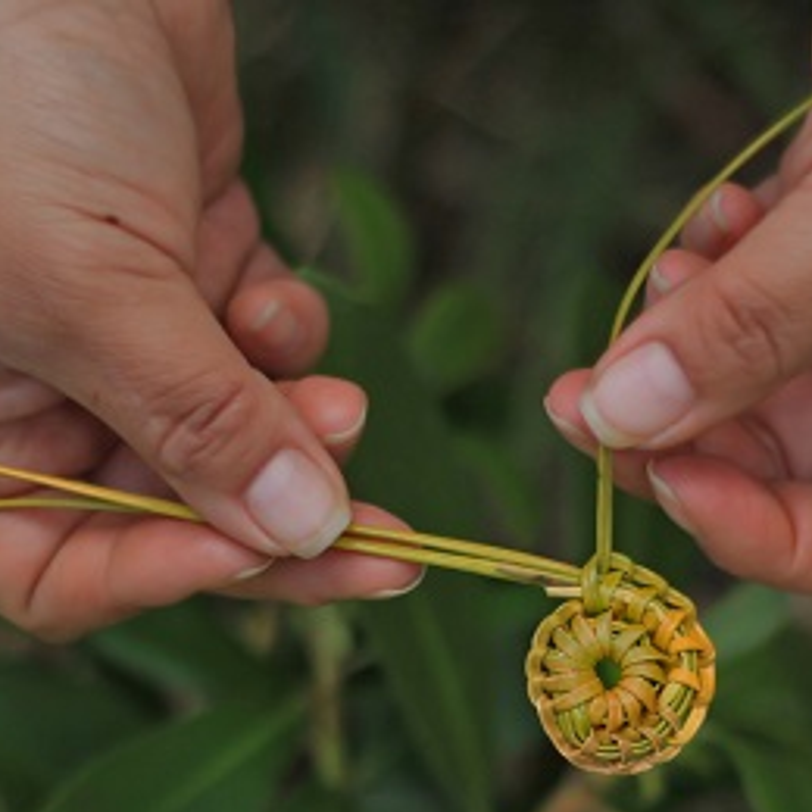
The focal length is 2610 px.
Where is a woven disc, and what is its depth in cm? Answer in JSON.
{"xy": [623, 669], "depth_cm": 39.8}
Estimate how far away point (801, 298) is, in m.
0.397
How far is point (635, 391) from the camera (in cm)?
40.2
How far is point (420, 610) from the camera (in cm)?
51.2
